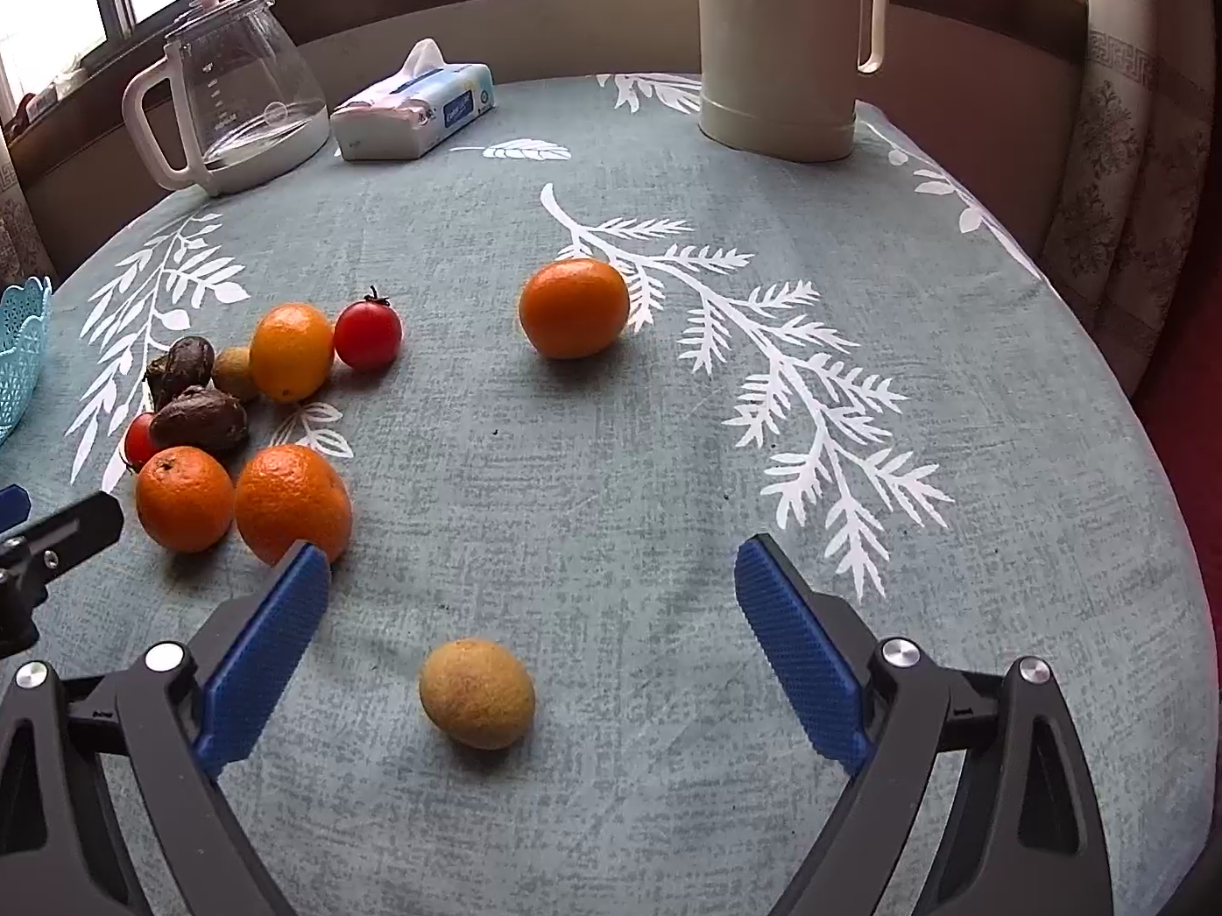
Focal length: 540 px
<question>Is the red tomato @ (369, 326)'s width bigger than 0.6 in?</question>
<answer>Yes</answer>
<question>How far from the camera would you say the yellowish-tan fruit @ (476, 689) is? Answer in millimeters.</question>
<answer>108 mm</answer>
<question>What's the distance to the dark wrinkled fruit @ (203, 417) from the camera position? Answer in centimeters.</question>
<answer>17.9 cm</answer>
